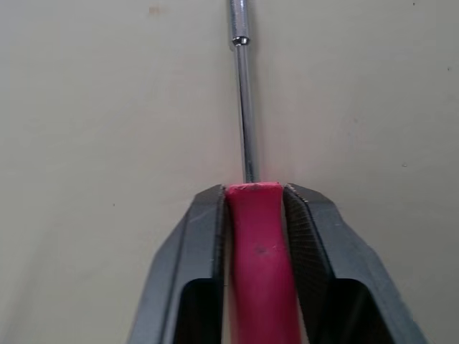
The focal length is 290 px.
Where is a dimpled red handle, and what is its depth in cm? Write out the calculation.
Location: (265, 293)
Edges: (233, 266), (289, 262)
Size in pixels = sqrt((289 - 233)^2 + (266 - 262)^2) = 56 px
Actual size ≈ 1.7 cm
Distance = focal length * actual size / size in pixels = 290 * 1.7 / 56 = 8.8 cm
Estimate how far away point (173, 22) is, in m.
0.115
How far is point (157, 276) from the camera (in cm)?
6.0
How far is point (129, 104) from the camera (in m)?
0.109
